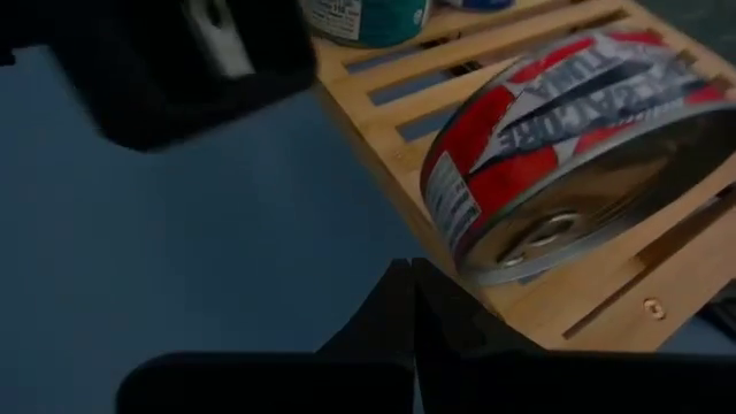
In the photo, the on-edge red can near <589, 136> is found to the right of the gripper.
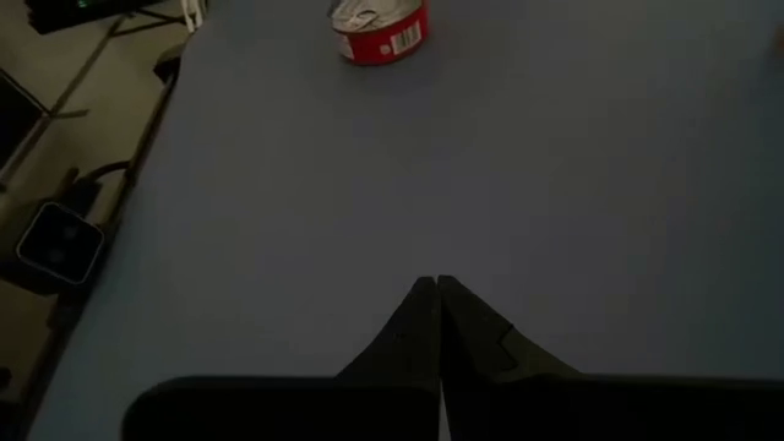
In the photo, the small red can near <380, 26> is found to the left of the gripper.
